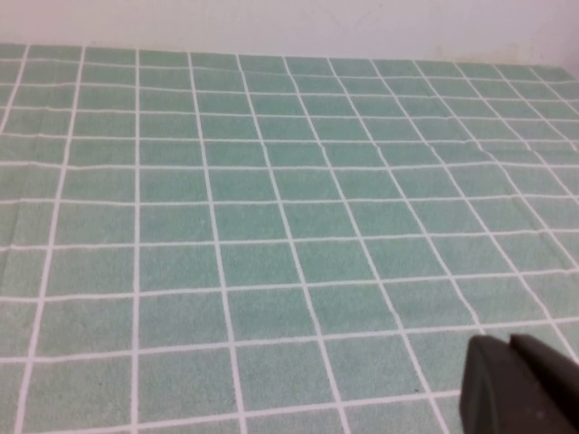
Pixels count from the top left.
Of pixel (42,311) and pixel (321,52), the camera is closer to pixel (42,311).
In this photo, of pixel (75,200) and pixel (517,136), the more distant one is pixel (517,136).
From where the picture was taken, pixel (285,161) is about 42 cm away.
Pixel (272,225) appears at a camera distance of 36 cm.
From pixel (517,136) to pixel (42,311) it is 43 cm.
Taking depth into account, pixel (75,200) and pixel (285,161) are 16 cm apart.
